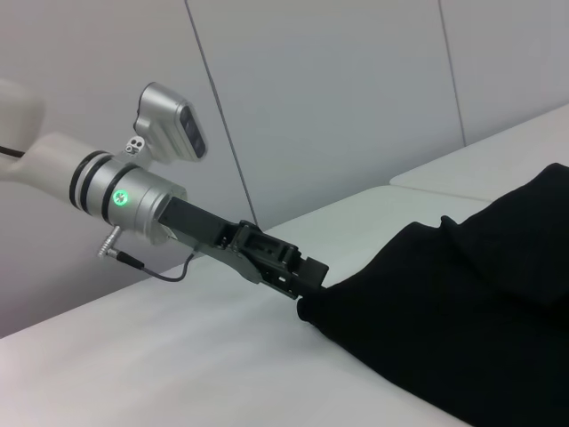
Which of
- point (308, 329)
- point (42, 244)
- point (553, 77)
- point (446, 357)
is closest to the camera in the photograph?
point (446, 357)

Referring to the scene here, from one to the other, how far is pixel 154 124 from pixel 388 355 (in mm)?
286

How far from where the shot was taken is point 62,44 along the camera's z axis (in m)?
0.72

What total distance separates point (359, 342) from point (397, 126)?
1.913ft

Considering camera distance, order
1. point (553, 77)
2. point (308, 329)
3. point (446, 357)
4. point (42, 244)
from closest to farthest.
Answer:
point (446, 357) < point (308, 329) < point (42, 244) < point (553, 77)

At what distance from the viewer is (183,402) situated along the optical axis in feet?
1.39

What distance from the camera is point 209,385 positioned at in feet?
1.43

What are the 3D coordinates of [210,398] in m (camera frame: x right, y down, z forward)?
(-0.062, 0.142, 0.419)

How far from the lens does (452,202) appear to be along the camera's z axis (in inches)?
27.09

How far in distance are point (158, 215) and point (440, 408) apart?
25.9cm

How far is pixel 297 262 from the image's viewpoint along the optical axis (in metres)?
0.45

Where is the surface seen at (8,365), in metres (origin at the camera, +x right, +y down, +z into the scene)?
(-0.298, 0.159, 0.574)

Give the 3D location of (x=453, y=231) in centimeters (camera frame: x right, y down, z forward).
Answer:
(15.2, 1.6, 50.1)

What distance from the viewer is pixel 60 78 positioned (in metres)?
0.73

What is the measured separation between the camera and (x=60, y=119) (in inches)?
29.09

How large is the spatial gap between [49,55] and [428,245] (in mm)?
554

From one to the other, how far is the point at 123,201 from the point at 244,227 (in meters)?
0.10

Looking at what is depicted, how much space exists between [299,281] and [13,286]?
1.610 feet

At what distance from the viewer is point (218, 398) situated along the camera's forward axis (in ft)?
1.37

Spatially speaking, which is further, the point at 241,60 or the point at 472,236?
the point at 241,60

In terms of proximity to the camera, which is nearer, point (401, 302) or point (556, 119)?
point (401, 302)

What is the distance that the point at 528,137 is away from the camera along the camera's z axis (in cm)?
87.2
